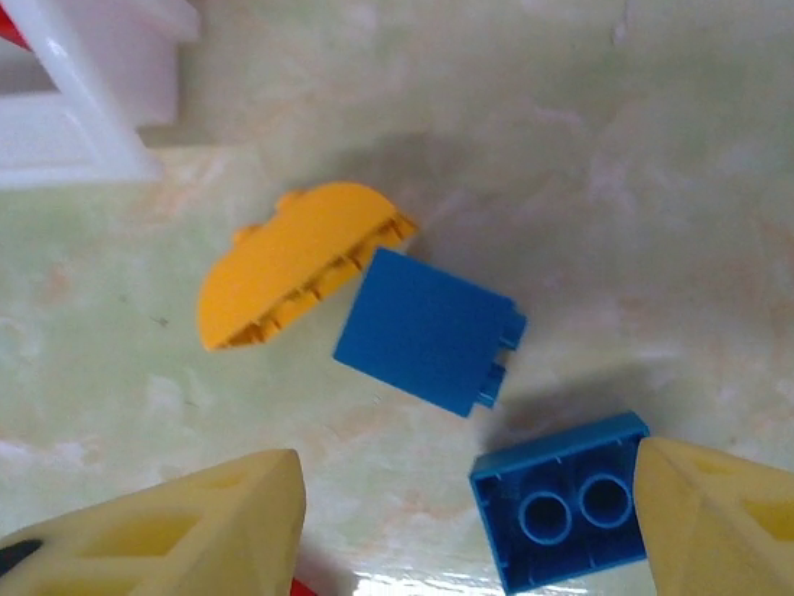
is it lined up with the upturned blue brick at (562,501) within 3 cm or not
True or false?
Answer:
False
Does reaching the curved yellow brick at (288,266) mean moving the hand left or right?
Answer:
Left
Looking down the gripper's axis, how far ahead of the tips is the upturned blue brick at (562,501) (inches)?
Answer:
1.3 in
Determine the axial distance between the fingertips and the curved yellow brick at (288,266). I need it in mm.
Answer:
64 mm
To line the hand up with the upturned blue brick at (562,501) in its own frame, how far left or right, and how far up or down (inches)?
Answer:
Right 1.0 in, down 1.8 in
